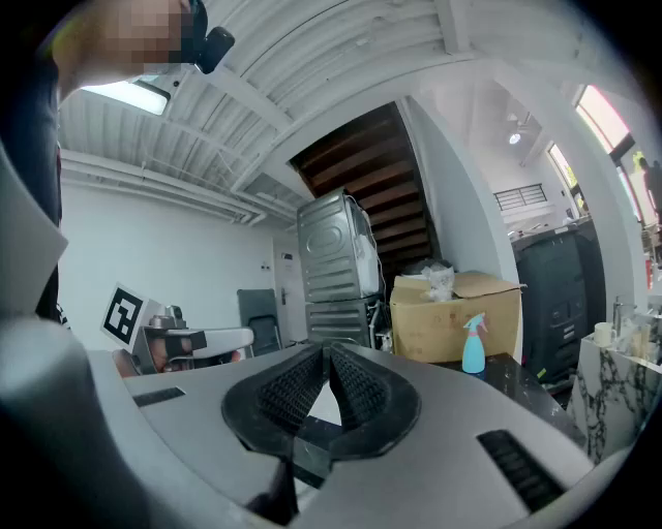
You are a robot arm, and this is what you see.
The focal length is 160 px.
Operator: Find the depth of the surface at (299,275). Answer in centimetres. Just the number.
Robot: 316.9
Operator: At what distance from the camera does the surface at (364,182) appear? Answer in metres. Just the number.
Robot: 1.717
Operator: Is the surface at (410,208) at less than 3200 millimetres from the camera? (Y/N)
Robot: Y
